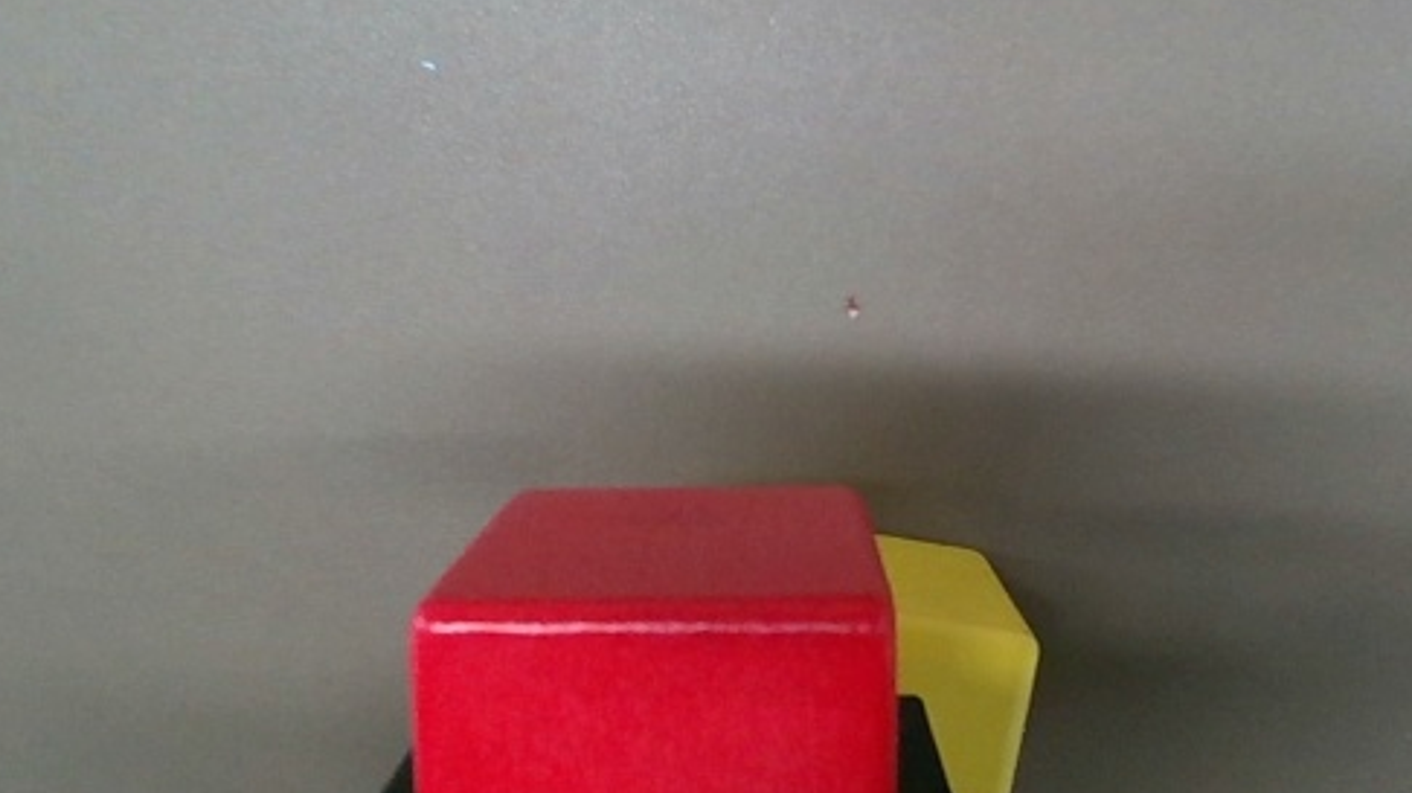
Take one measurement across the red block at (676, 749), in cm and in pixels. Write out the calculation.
True size: about 5.0 cm
Opposite edges: (416, 749), (893, 749)
Size in the image = 893 - 416 = 477 px
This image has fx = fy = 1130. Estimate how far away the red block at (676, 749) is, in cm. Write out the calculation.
Distance = focal length * true size / size in the image = 1130 * 5.0 / 477 = 11.8 cm
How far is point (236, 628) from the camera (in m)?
0.23
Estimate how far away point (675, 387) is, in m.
0.23
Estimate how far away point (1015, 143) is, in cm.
21.9
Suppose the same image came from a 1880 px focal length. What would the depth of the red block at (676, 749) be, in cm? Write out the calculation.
Distance = focal length * true size / size in the image = 1880 * 5.0 / 477 = 19.7 cm
